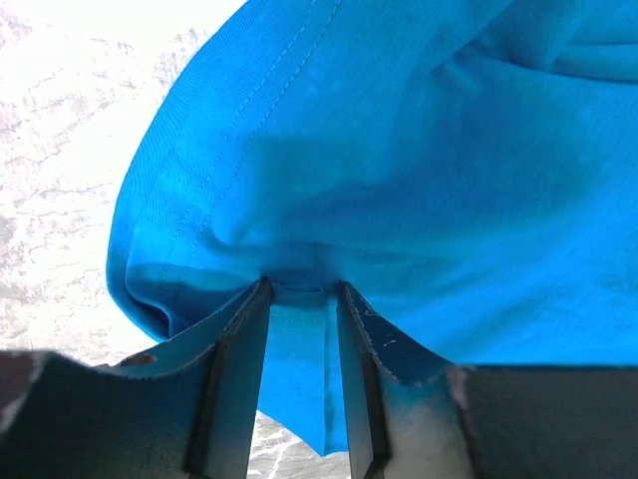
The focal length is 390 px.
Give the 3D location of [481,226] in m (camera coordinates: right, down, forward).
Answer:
(0.055, -0.005, 0.130)

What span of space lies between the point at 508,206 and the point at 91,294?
0.518ft

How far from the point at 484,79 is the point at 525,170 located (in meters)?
0.032

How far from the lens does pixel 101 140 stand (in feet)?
0.397

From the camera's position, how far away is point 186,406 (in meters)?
0.061

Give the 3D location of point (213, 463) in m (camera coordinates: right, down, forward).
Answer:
(-0.021, 0.045, 0.078)

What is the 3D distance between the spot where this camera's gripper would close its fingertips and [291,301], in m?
0.007

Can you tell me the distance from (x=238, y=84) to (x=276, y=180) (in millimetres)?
30

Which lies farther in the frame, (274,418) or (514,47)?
(274,418)

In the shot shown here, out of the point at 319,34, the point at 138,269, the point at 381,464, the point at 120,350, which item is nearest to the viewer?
the point at 381,464

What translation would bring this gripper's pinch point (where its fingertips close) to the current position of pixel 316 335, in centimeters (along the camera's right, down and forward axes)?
(0.5, 2.1, 1.2)

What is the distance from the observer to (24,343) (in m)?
0.166

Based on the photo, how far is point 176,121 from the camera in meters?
0.117

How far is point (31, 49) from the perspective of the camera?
0.352 feet

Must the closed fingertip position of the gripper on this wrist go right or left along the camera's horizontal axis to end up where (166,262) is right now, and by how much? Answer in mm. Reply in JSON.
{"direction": "left", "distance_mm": 49}

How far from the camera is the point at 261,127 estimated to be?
0.117m

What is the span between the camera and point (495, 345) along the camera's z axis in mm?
164

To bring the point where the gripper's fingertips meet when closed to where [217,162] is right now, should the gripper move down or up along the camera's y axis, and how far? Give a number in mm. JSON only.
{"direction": "up", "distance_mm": 43}

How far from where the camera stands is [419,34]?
4.05 inches

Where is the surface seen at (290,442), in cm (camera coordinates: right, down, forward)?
(-1.5, 10.9, 21.1)

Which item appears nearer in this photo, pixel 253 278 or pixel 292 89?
pixel 292 89

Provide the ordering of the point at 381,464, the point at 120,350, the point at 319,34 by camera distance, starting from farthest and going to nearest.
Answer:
the point at 120,350 → the point at 319,34 → the point at 381,464

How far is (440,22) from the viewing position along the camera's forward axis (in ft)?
0.333

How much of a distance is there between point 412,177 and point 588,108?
0.053 meters

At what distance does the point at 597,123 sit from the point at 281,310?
0.122 m

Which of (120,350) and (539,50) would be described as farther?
(120,350)

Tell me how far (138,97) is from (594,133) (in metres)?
0.136
